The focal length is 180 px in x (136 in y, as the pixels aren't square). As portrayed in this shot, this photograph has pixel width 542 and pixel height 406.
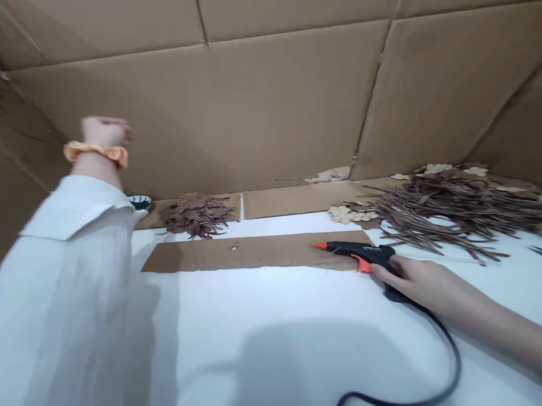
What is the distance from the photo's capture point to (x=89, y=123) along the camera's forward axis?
0.234 m

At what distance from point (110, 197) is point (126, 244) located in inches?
2.64

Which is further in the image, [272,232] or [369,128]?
[369,128]

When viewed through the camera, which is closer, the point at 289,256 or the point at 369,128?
the point at 289,256

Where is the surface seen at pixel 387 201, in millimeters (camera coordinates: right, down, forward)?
(277, -6, 478)

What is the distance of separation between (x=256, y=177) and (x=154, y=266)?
0.414 m

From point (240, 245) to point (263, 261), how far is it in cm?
6.7

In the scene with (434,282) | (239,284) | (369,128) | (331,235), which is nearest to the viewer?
(434,282)

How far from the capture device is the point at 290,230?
40.6 cm

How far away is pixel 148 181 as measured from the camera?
573mm

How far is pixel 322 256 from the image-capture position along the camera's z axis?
333mm

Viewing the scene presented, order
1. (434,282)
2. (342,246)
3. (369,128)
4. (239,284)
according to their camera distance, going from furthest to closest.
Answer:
(369,128) > (342,246) > (239,284) > (434,282)

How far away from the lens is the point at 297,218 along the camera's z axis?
0.438m

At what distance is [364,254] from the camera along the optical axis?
315 mm

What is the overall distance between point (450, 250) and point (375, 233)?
0.105m

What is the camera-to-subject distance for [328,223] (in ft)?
1.379

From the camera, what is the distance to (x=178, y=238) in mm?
390

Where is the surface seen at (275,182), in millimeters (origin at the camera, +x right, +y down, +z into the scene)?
(11, -86, 592)

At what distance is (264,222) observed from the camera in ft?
1.421

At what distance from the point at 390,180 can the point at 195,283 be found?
24.52 inches

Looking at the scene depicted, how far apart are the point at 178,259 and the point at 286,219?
0.830 feet

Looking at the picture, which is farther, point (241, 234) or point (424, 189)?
point (424, 189)

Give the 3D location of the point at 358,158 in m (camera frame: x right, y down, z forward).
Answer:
(0.253, -0.175, 0.566)
